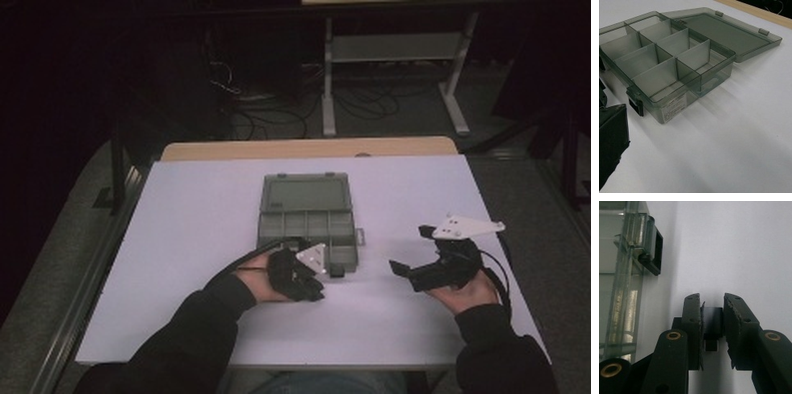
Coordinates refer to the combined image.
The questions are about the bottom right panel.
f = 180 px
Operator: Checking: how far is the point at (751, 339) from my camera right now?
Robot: 6.6 cm.
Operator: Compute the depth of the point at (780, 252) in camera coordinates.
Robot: 12.6 cm.
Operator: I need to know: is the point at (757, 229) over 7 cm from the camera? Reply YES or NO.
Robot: YES.
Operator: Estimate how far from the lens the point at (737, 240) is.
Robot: 12.7 cm.
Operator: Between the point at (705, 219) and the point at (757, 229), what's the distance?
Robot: 3.9 cm.
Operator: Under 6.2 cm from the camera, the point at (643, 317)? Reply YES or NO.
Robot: NO.
